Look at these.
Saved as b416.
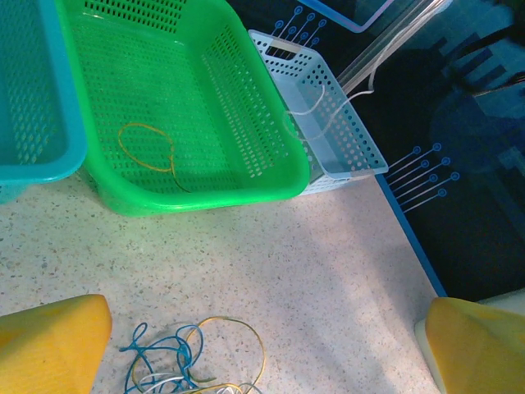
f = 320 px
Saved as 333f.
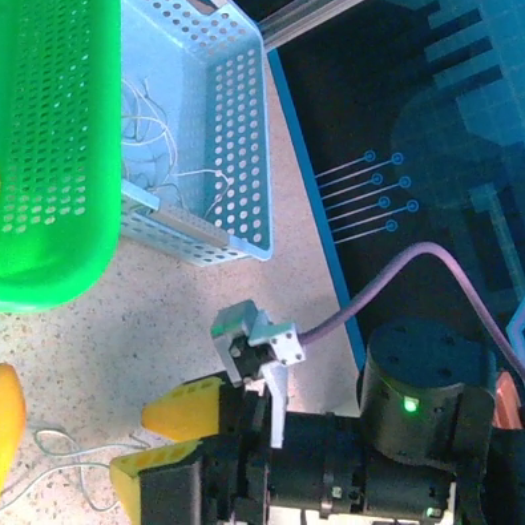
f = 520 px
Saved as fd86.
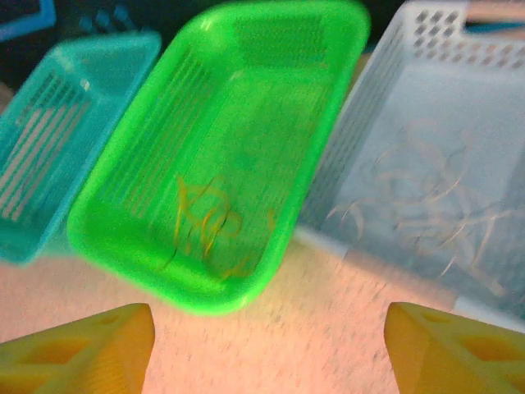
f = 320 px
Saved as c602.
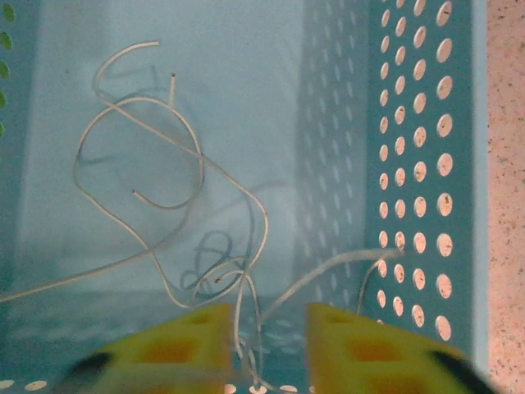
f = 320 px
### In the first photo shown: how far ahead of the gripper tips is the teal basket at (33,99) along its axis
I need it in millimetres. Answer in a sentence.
I'd say 206 mm.

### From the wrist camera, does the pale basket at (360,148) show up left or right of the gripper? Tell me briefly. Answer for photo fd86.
My answer: right.

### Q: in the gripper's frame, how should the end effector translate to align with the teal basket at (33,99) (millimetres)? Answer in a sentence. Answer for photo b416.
It needs 200 mm left and 25 mm up.

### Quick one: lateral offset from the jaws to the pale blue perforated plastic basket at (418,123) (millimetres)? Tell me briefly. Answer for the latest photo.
64 mm right or so.

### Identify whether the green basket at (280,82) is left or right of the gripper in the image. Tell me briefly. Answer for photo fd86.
Right, I think.

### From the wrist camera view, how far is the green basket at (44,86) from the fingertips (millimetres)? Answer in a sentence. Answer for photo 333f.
The gap is 339 mm.

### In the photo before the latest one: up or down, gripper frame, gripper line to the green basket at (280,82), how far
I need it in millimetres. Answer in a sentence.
Shift 19 mm up to line up.

